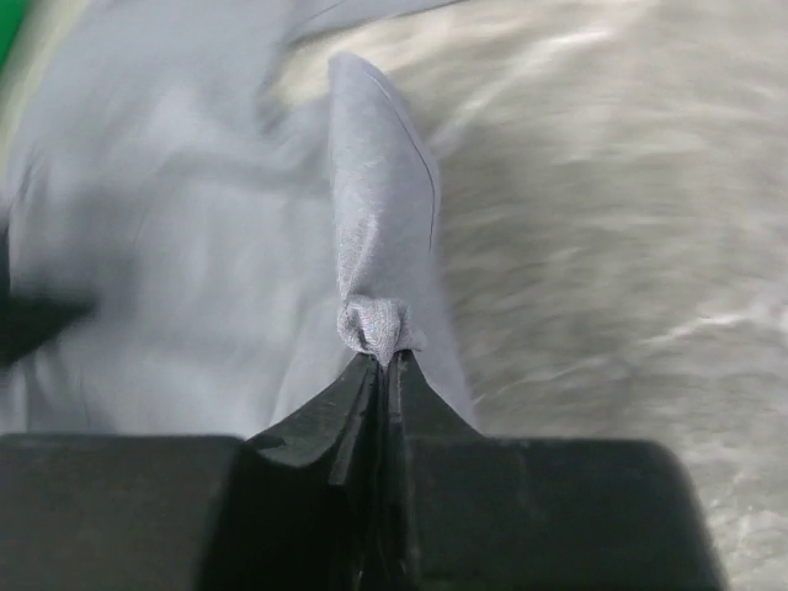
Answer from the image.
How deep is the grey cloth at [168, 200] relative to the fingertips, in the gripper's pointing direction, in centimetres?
About 20.9 cm.
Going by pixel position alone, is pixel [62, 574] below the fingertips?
Yes.
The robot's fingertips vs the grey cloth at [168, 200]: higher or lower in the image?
Lower.
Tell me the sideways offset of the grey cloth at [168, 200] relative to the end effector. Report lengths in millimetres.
Left 178 mm.
